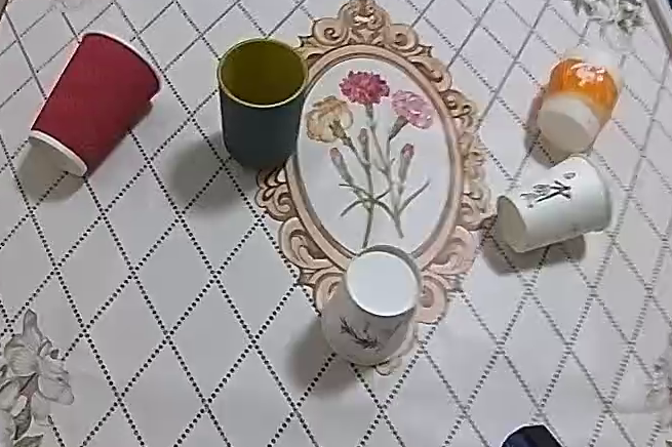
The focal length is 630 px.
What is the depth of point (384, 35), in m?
0.63
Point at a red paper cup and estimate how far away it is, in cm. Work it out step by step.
Position in the image: (94, 104)
Opposite edges: (55, 82), (133, 127)
Span in the image = √((133 − 55)² + (127 − 82)²) = 90 px
True span ≈ 8.0 cm
Distance = focal length × true span / span in the image = 630 × 8.0 / 90 = 56.0 cm
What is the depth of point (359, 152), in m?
0.57
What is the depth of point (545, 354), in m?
0.49
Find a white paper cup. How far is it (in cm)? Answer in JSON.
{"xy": [553, 204], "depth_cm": 48.2}
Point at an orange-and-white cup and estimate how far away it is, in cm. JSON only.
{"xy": [579, 102], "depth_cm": 52.4}
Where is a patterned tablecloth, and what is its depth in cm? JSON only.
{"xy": [161, 373], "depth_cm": 48.4}
